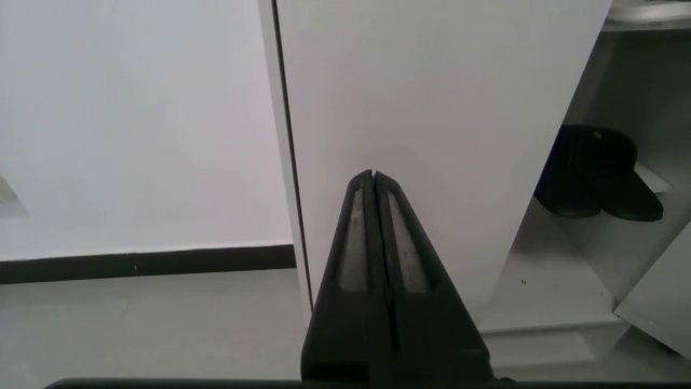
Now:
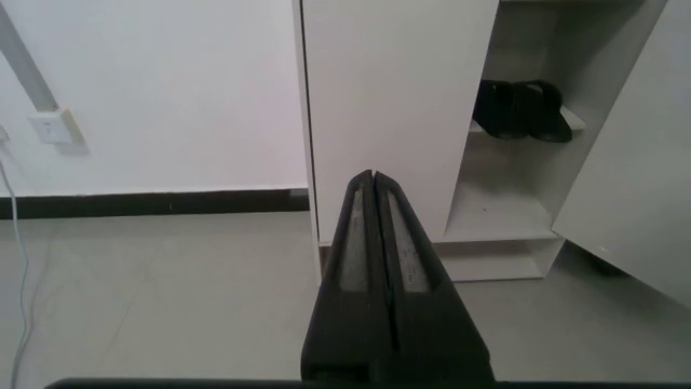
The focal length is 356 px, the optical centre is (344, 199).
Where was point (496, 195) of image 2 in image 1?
[536, 259]
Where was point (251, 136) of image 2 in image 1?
[227, 189]
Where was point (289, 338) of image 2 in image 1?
out of view
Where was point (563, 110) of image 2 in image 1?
[638, 168]
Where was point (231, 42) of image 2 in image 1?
[194, 78]
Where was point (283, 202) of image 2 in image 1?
[271, 261]
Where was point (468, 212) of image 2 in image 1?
[503, 286]
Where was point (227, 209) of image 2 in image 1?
[203, 269]
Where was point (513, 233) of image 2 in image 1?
[565, 320]
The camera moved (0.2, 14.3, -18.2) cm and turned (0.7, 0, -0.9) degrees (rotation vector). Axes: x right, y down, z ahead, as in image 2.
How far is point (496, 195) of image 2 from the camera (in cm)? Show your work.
In image 1: (536, 259)
Lens distortion: small
Corrected for the turn = (536, 259) rotated by (-0.7, 0, 0.9) degrees = (535, 267)
Shift in y = 267 − 195 = 72 px
Pixels from centre = 267 − 199 = 68 px
Depth = (focal length × move down − pixels from centre × move ahead) / shift = (356 × 14.3 − 68 × (-18.2)) / 72 = (5090.8 − (-1237.6)) / 72 = 6328.4 / 72 = 87.9 cm
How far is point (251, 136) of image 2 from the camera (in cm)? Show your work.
In image 1: (227, 189)
Lens distortion: small
Corrected for the turn = (227, 189) rotated by (-0.7, 0, 0.9) degrees = (227, 192)
Shift in y = 192 − 136 = 56 px
Pixels from centre = 192 − 199 = -7 px
Depth = (focal length × move down − pixels from centre × move ahead) / shift = (356 × 14.3 − (-7) × (-18.2)) / 56 = (5090.8 − 127.4) / 56 = 4963.4 / 56 = 88.6 cm
